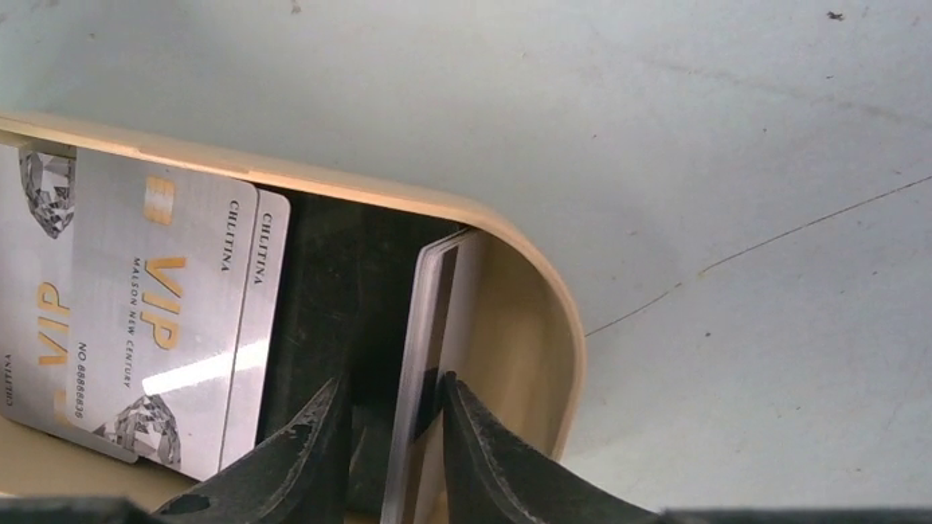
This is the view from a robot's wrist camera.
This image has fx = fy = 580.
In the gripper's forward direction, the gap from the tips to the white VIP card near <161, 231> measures 25 mm.
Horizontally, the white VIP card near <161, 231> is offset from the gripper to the left.
